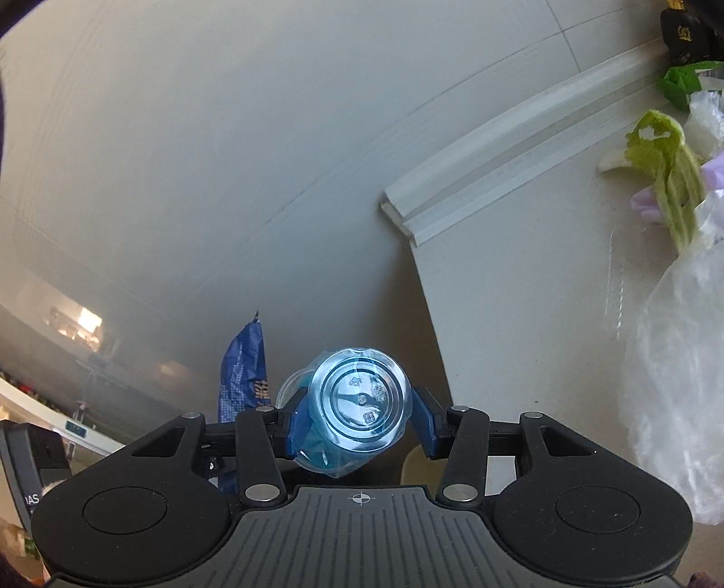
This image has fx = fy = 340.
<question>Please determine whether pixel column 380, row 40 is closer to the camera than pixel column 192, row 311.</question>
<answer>yes</answer>
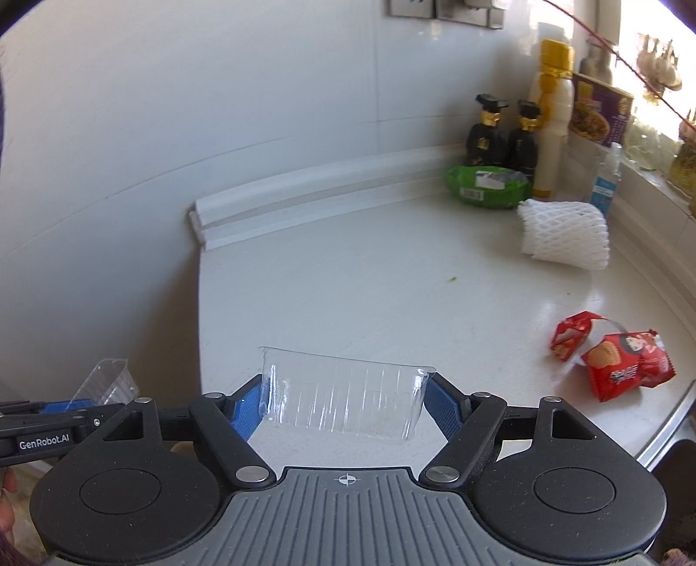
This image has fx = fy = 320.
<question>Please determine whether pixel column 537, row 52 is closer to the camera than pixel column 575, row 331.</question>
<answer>no</answer>
